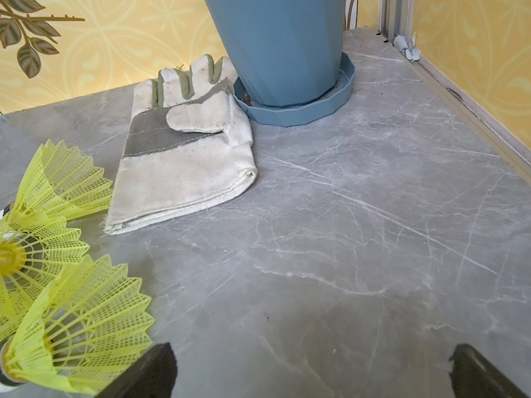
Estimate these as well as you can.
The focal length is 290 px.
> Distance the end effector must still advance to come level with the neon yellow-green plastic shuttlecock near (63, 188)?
138mm
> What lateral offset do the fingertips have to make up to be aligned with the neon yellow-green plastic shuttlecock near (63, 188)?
Left by 189mm
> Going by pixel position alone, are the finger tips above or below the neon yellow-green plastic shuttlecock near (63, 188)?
Below
